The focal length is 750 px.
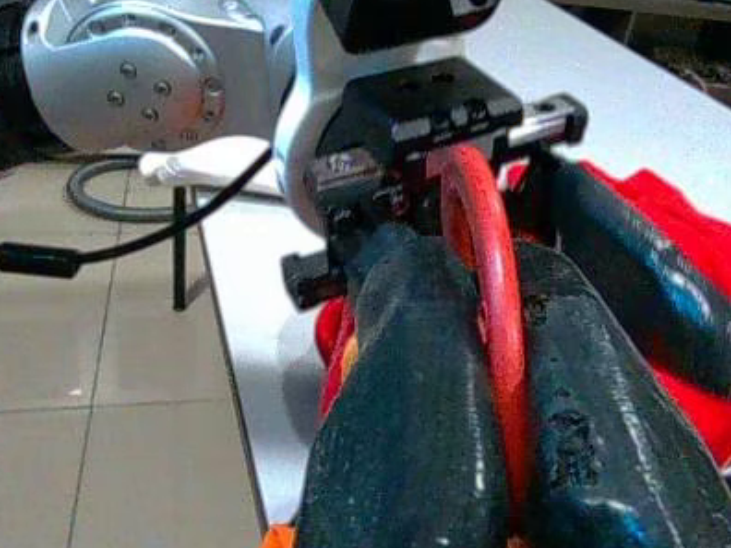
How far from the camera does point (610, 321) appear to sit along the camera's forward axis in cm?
7.0

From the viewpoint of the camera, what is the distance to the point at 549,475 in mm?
59

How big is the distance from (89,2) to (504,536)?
0.25m

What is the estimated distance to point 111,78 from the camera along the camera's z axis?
0.25m

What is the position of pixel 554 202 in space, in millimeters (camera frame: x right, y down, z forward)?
(51, -20, 199)

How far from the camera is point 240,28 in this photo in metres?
0.24

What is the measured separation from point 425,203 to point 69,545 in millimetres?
1027

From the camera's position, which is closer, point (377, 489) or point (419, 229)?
point (377, 489)

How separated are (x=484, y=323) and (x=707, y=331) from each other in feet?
0.28

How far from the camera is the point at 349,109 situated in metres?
0.20

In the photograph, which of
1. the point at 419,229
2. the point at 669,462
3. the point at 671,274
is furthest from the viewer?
the point at 419,229

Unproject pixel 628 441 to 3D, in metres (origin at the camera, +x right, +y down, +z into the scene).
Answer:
(0.021, 0.013, 0.059)

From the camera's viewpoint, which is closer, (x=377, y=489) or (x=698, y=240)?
(x=377, y=489)

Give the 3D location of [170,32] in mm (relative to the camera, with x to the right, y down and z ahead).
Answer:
(-64, -80, 244)

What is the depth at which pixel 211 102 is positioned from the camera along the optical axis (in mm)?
258

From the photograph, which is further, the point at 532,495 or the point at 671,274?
the point at 671,274

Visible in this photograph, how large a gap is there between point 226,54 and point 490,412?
21.3cm

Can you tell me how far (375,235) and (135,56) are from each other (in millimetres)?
117

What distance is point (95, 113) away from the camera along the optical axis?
26.1cm

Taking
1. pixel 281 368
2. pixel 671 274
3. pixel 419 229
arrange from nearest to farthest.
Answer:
pixel 671 274, pixel 419 229, pixel 281 368

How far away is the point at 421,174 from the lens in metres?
0.20

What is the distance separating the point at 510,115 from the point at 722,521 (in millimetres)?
158

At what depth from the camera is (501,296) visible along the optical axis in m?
0.07
